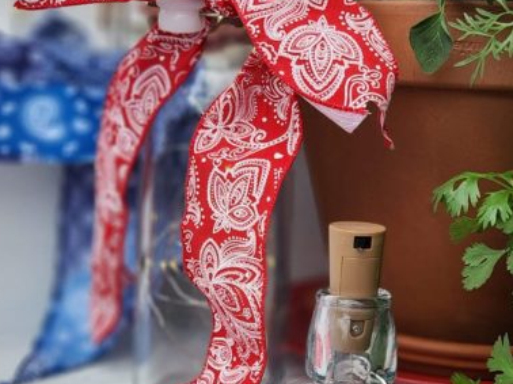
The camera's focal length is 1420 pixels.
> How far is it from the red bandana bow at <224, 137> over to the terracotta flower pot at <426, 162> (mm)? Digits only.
109
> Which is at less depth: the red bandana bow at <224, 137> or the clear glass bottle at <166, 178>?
red bandana bow
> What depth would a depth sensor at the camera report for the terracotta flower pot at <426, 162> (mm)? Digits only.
683
